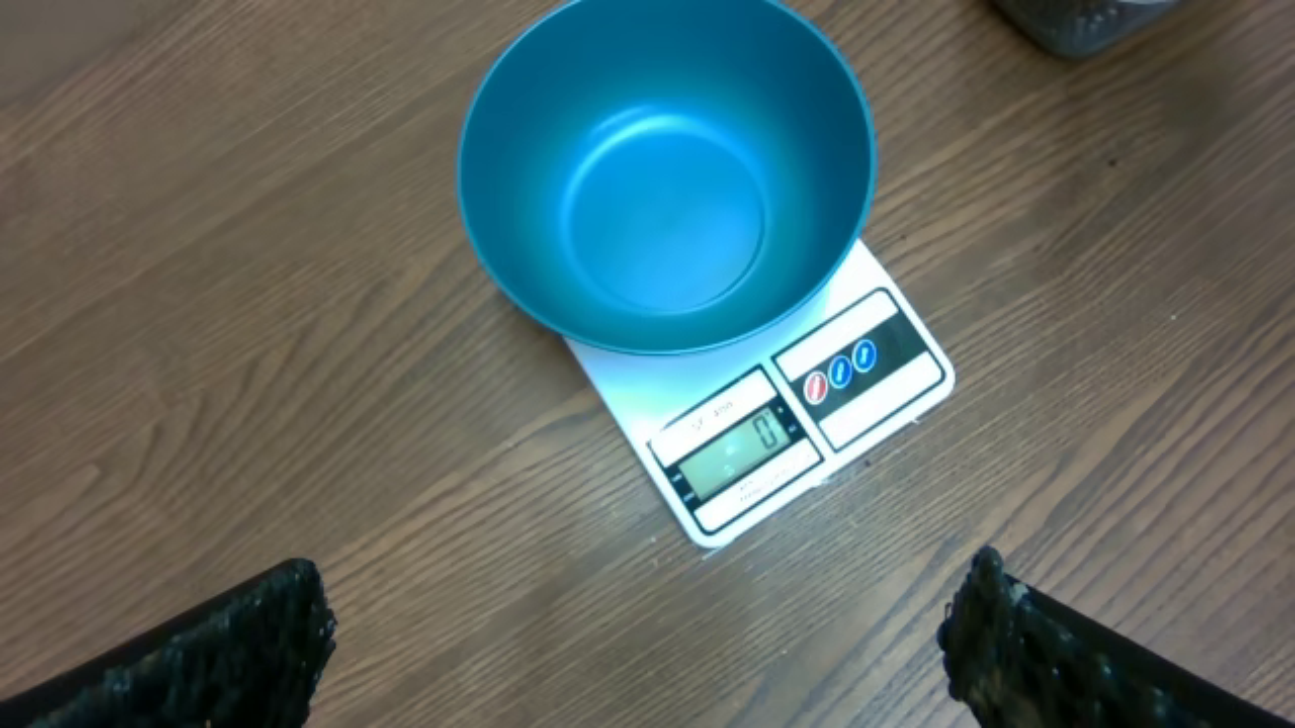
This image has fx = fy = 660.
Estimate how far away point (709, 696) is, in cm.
30.6
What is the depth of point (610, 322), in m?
0.306
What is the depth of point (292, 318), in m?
0.370
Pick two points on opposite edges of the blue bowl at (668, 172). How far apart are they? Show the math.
Real size ≈ 16.6 cm
Opposite edges: (458, 176), (873, 176)
Size in the image = 873 − 458 = 415 px
